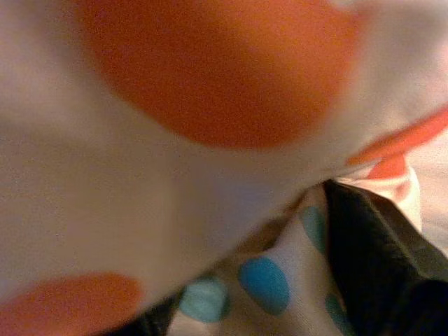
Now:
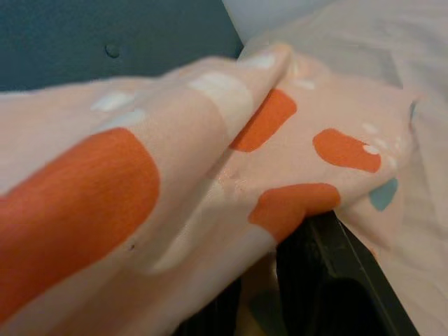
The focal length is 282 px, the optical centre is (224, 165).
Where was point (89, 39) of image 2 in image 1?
out of view
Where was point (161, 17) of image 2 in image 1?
out of view
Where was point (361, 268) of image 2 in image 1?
on the gripper
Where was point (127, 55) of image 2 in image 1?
out of view
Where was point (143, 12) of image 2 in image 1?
out of view
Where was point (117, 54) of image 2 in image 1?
out of view
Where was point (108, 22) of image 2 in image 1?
out of view
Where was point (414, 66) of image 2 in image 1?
out of view
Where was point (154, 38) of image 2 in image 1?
out of view
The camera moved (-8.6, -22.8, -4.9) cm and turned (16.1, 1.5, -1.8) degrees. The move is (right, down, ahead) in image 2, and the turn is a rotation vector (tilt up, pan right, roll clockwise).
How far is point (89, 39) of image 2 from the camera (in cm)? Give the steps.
In image 1: out of view, so can't triangulate
Depth by eye ≈ 41.7 cm
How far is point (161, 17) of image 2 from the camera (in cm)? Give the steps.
In image 1: out of view, so can't triangulate
Depth by eye ≈ 52.3 cm
